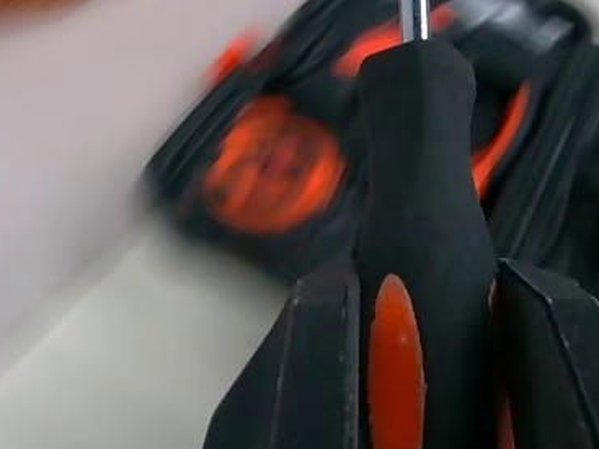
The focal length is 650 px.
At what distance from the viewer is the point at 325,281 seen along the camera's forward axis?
0.09 meters

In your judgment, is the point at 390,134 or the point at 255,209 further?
the point at 255,209

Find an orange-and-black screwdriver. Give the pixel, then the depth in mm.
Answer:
(421, 343), 84 mm

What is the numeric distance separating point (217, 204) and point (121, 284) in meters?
0.05

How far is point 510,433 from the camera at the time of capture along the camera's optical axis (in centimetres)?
8.3

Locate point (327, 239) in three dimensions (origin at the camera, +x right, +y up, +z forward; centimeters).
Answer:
(1.0, -0.5, 23.0)

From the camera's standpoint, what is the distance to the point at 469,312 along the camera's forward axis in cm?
8.6

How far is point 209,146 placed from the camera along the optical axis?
25.3 centimetres

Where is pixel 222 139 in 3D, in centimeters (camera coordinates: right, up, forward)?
(-2.9, 3.3, 25.8)

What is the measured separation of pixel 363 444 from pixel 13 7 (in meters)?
0.34

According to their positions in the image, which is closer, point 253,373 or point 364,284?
point 253,373

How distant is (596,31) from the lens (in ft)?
1.07

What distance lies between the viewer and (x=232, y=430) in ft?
0.21

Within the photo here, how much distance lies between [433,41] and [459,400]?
0.201 feet

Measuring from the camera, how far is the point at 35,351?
0.776 ft

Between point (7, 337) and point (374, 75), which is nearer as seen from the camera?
point (374, 75)

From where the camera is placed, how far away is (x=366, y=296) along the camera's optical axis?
90 mm

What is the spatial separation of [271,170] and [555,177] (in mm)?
115
